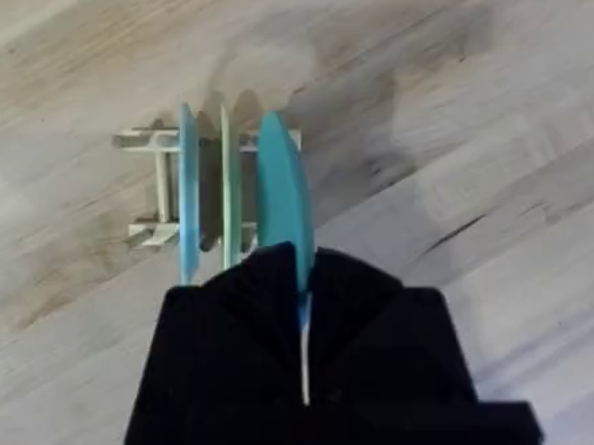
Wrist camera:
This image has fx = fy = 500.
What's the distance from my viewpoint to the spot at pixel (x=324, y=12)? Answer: 0.360 m
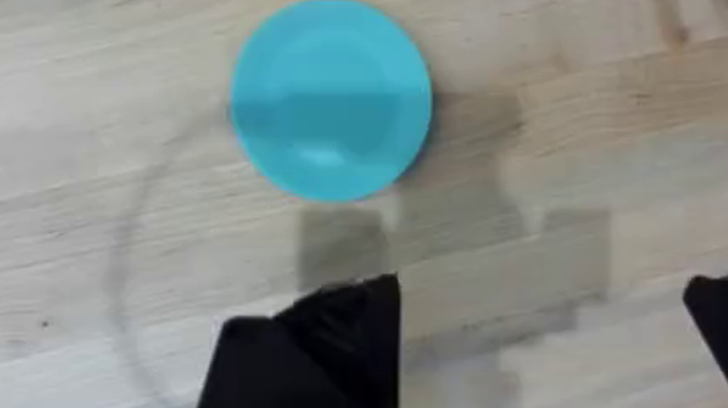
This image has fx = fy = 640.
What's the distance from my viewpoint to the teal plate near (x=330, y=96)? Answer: 0.377 m
